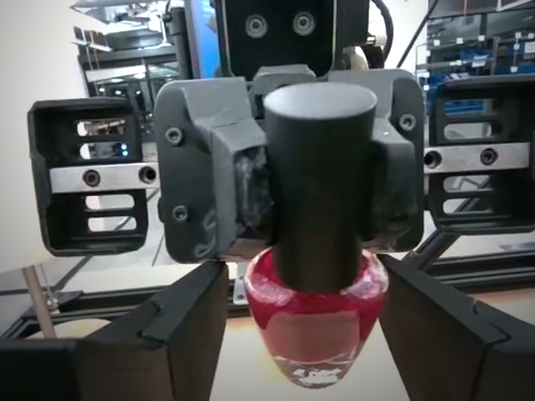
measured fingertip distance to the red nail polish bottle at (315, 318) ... 47 mm
